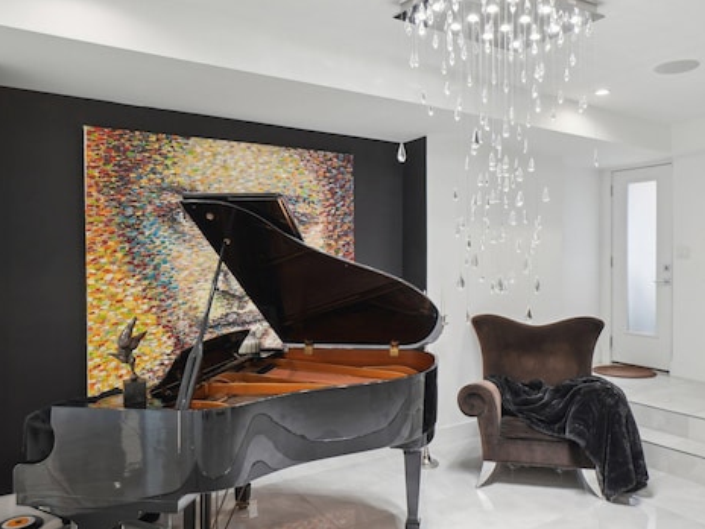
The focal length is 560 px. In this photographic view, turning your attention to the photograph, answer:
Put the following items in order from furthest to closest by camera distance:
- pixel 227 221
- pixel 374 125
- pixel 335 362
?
pixel 374 125
pixel 335 362
pixel 227 221

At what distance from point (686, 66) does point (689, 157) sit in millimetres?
1961

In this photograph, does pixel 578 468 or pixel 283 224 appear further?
pixel 578 468

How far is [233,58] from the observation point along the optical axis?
119 inches

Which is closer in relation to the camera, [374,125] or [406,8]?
[406,8]

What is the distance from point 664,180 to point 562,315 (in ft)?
6.05

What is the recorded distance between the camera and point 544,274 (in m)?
5.10

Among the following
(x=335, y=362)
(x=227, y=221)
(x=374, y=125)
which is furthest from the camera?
(x=374, y=125)

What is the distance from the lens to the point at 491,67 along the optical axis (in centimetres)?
363

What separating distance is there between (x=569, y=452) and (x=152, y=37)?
3390 millimetres

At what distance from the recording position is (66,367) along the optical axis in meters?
3.49

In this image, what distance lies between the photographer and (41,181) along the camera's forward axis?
135 inches

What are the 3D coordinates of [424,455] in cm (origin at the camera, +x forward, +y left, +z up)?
(410, -54, -140)

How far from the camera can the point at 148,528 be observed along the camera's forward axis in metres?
3.22

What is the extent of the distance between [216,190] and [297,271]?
1.23 metres

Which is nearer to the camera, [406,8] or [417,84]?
[406,8]

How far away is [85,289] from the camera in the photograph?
3464mm

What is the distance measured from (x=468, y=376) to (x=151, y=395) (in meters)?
2.84

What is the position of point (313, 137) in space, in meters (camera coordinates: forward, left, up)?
(4.28, 0.28, 0.96)

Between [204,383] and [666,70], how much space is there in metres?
3.56

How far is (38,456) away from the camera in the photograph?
2113 mm

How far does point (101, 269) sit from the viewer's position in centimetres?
348

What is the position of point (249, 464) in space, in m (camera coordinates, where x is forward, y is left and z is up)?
(2.15, 0.38, -0.75)
